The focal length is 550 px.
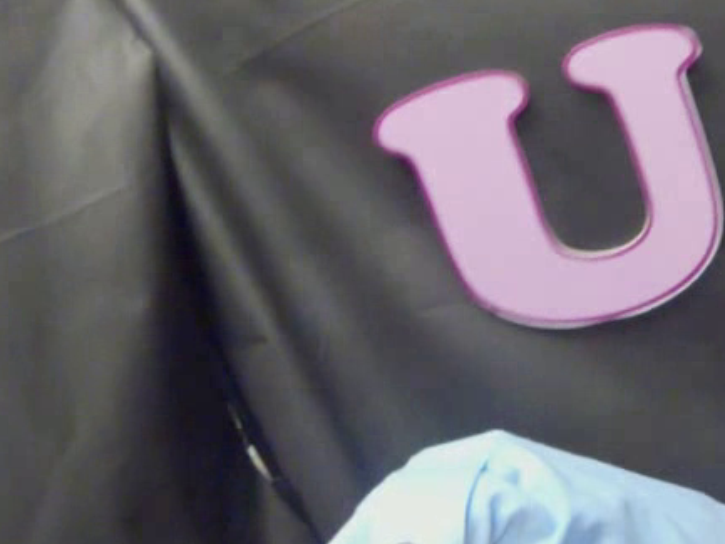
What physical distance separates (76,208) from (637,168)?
1.716 feet

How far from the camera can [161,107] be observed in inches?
22.09

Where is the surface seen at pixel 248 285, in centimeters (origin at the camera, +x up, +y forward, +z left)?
(-1.4, 55.8, 11.7)

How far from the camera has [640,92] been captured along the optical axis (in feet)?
1.299

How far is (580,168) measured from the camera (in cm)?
43.1

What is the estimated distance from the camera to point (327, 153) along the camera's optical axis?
1.657 ft

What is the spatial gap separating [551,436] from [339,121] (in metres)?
0.398

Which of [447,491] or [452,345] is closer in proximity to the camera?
[447,491]

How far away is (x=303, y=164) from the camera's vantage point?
515mm

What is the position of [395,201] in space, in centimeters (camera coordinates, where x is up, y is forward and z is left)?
(7.3, 49.3, -2.9)

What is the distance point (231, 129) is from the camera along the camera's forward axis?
533 millimetres

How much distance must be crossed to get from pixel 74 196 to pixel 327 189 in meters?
0.260

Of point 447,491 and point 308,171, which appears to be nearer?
point 447,491

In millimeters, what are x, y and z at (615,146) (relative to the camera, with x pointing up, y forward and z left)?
(128, 417, -207)

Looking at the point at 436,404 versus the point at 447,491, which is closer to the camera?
the point at 447,491

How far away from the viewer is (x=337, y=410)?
55.6 centimetres

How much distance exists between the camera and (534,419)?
48.7 cm

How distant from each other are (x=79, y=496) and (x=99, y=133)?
417 mm

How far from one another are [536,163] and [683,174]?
0.128 metres

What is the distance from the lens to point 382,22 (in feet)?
1.496

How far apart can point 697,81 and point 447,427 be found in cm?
44.3
